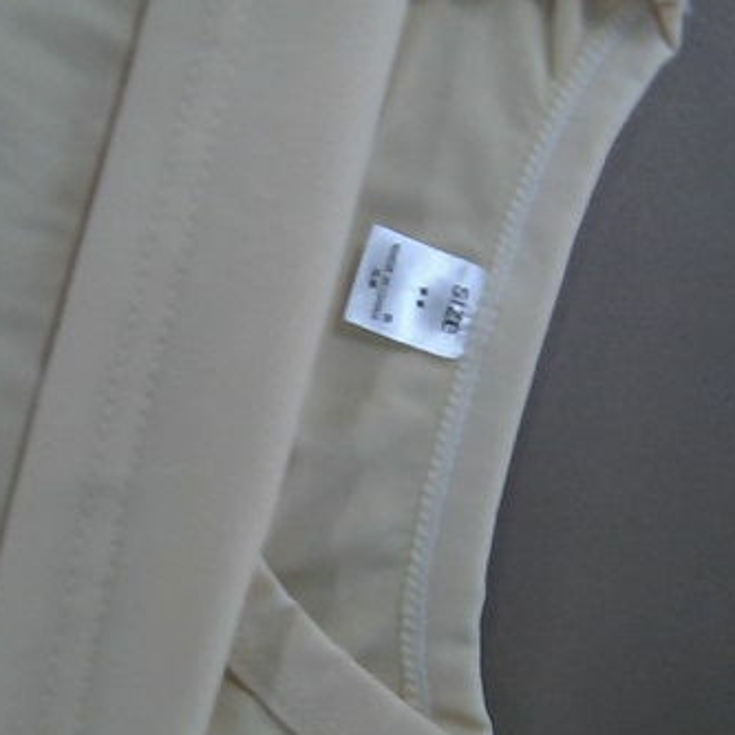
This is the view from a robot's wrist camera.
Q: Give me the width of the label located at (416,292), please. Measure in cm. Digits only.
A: 2.5
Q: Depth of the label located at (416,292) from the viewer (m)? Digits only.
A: 0.208
